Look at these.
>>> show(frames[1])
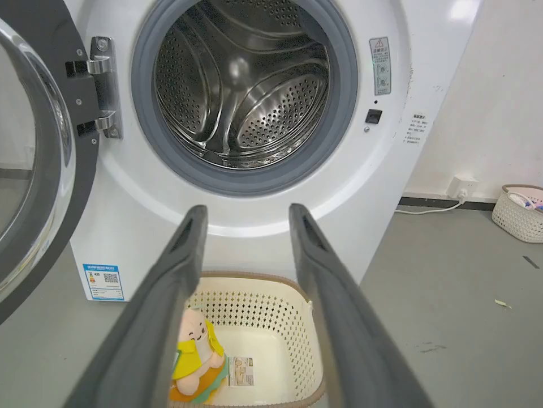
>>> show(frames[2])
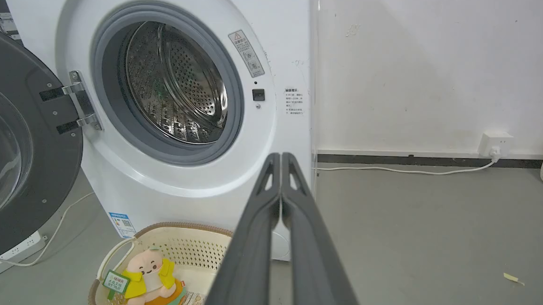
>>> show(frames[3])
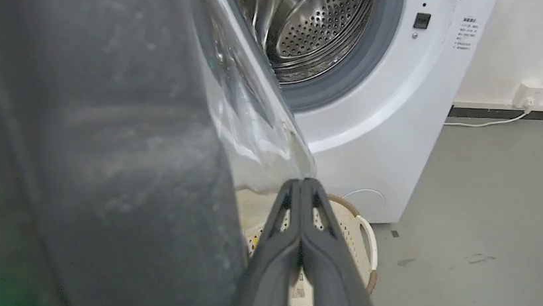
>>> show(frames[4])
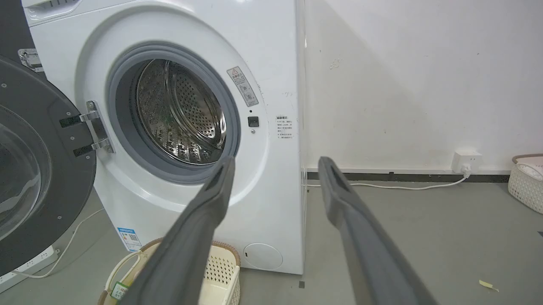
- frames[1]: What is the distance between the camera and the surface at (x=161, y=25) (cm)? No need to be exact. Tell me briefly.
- Estimated at 35 centimeters.
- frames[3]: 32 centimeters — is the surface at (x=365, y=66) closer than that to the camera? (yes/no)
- no
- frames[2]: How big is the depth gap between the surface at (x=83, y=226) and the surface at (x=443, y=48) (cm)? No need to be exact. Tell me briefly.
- Estimated 12 centimeters.
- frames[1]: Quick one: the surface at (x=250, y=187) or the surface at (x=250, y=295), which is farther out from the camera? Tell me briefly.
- It would be the surface at (x=250, y=295).
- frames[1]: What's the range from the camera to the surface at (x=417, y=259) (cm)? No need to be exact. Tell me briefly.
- 94 centimeters, roughly.
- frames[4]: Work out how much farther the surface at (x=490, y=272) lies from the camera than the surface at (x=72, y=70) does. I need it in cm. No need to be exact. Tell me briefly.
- That's about 11 centimeters.
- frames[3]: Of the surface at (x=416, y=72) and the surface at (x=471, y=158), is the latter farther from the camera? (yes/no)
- yes
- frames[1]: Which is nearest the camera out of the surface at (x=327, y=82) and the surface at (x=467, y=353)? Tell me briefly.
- The closer one is the surface at (x=327, y=82).
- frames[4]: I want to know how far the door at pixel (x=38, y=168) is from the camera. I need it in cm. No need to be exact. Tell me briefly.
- Roughly 42 centimeters from the viewpoint.
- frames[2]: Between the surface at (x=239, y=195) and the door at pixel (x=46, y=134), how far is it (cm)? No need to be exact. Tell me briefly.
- I get 41 centimeters.
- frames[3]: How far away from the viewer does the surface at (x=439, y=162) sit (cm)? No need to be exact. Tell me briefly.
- Around 96 centimeters.
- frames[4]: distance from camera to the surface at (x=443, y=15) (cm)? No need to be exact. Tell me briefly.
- Looks like 69 centimeters.
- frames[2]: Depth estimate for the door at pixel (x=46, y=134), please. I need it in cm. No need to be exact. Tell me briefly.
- It's 46 centimeters away.
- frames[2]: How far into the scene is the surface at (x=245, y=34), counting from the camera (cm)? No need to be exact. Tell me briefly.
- Approximately 38 centimeters.
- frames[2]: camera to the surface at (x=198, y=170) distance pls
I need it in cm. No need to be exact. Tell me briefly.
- It's about 55 centimeters away.
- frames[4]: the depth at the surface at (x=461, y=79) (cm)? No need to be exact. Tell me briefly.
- Depth: 76 centimeters.
